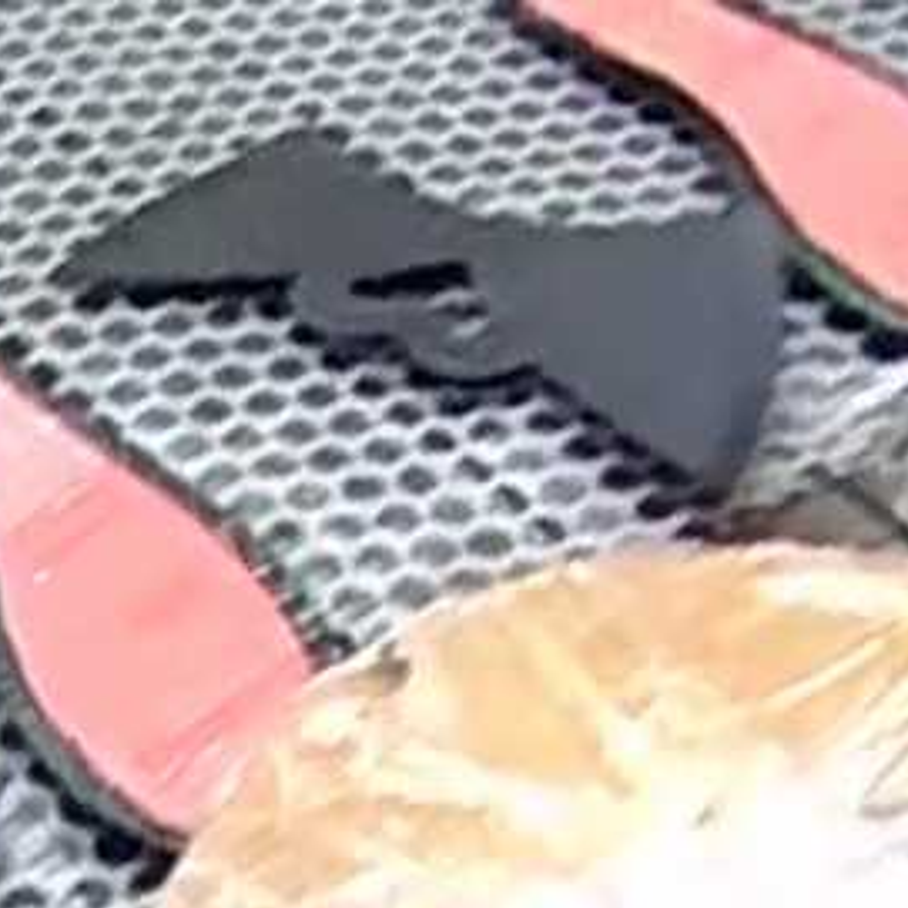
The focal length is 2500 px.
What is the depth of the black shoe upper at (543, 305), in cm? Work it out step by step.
Opposite edges: (74, 249), (747, 461)
Actual span ≈ 20.1 cm
Apparent span = √((747 - 74)² + (461 - 249)²) = 706 px
Distance = focal length × actual span / apparent span = 2500 × 20.1 / 706 = 71.2 cm
